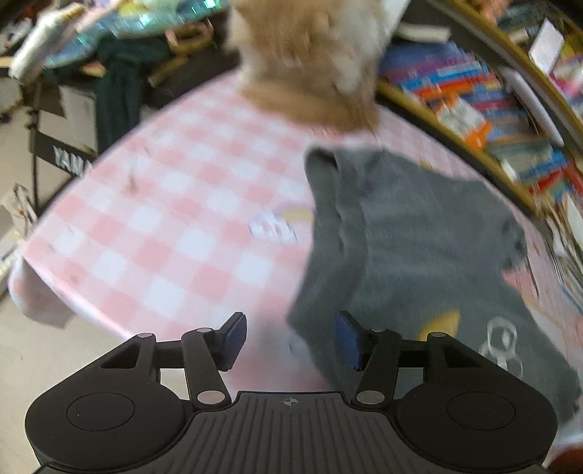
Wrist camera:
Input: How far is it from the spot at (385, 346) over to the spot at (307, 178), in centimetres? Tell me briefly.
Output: Estimated: 22.6 cm.
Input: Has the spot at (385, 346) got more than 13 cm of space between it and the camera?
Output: No.
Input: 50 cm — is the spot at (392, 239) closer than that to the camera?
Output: Yes.
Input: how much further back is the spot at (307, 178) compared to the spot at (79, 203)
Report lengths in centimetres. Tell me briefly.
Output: Looks like 10.1 cm.
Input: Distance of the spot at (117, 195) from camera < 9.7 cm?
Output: No.
